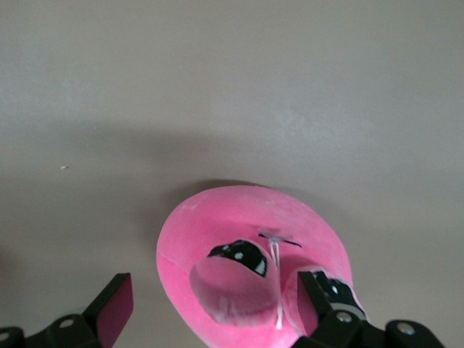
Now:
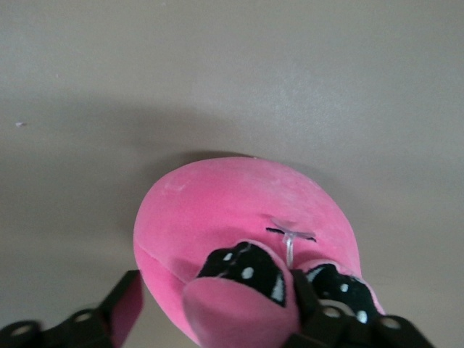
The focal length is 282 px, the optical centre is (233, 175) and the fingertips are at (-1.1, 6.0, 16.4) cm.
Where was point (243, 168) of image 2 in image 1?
[245, 192]
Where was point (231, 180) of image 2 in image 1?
[233, 199]
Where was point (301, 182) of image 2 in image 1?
[293, 204]
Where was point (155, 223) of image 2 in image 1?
[173, 233]
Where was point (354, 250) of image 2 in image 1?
[341, 259]
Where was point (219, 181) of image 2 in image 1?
[223, 200]
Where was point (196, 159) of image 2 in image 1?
[208, 187]
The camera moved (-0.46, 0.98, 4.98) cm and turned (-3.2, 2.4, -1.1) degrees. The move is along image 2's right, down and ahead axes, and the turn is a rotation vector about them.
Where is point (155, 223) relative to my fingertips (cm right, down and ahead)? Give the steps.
Same point in image 1: (173, 233)
Lens distortion: small
With the camera's turn undone = (173, 233) rotated by (3.2, -2.4, 1.1) degrees = (160, 216)
Shift in y = 216 - 223 = -7 px, too small to triangulate
Depth by eye ≈ 21.2 cm
Right of the camera = (x - centre x) × depth / focal length = (155 - 233) × 21.2 / 282 = -5.9 cm
Down from the camera = (y - centre y) × depth / focal length = (223 - 175) × 21.2 / 282 = 3.6 cm
Offset = (right, down, depth) - fingertips = (-5.9, 3.6, 21.2) - (-1.1, 6.0, 16.4) = (-4.8, -2.4, 4.8) cm
If I closed now, would that point be between the fingertips? no
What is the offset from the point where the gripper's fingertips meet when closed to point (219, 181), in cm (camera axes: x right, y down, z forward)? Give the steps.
Same point in image 1: (223, 200)
Lens distortion: small
With the camera's turn undone = (223, 200) rotated by (3.2, -2.4, 1.1) degrees = (211, 184)
Shift in x = 211 - 219 = -8 px, too small to triangulate
Depth by eye ≈ 22.3 cm
Right of the camera = (x - centre x) × depth / focal length = (219 - 233) × 22.3 / 282 = -1.1 cm
Down from the camera = (y - centre y) × depth / focal length = (181 - 175) × 22.3 / 282 = 0.5 cm
Offset = (right, down, depth) - fingertips = (-1.1, 0.5, 22.3) - (-1.1, 6.0, 16.4) = (0.0, -5.5, 5.9) cm
If I closed now, would that point be between the fingertips? no
